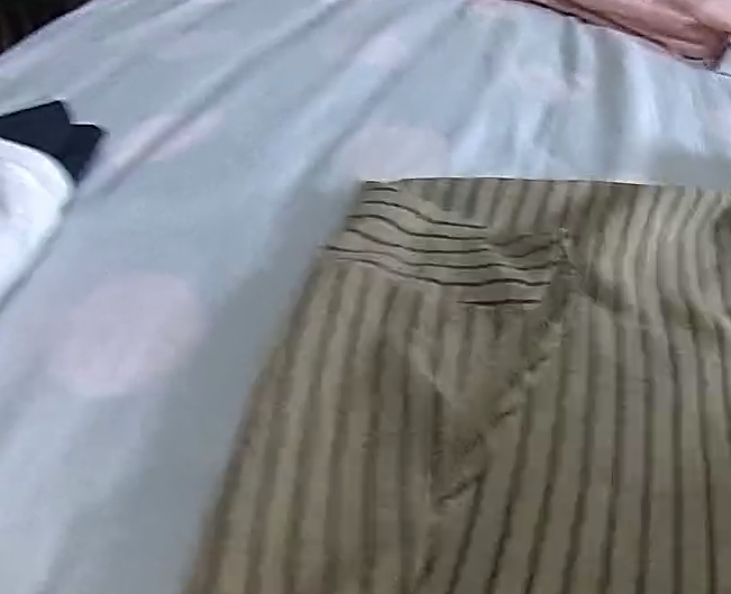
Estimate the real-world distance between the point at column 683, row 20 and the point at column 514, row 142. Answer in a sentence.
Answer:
It's about 287 mm.
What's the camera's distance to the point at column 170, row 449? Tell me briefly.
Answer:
About 236 mm from the camera.
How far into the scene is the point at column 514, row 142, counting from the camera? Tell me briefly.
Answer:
Roughly 393 mm from the viewpoint.
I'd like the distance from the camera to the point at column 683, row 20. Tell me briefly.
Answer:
Roughly 539 mm from the viewpoint.
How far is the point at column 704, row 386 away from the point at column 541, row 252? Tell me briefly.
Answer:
~93 mm
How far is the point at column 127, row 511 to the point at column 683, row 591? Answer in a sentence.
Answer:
It comes to 182 mm.
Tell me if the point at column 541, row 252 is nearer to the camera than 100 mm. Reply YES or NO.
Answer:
NO
